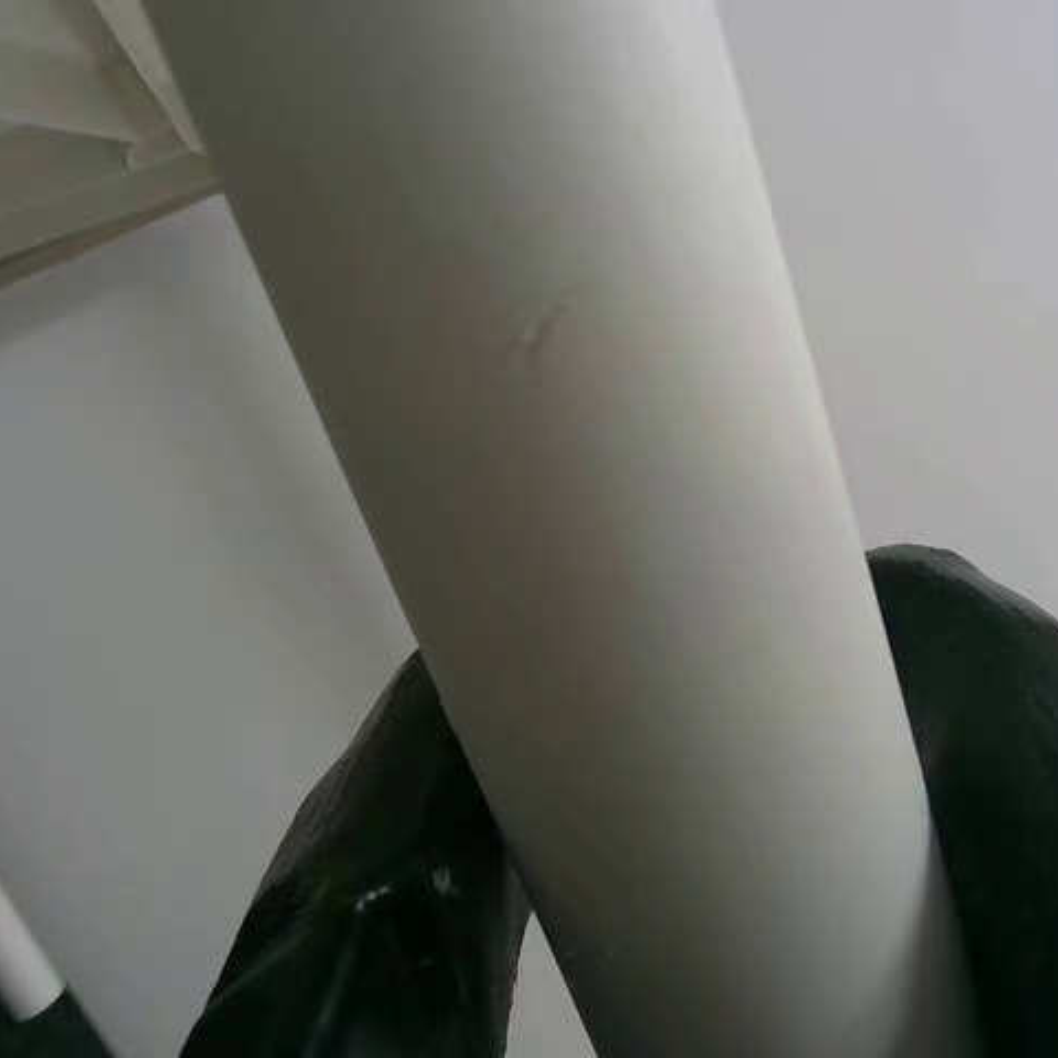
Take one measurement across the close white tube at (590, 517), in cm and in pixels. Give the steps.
Real size ≈ 3.2 cm
Opposite edges: (391, 572), (835, 450)
Apparent size = √((835 − 391)² + (572 − 450)²) = 460 px
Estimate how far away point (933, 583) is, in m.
0.07
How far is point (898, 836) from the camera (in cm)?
6.2
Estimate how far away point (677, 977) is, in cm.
6.2
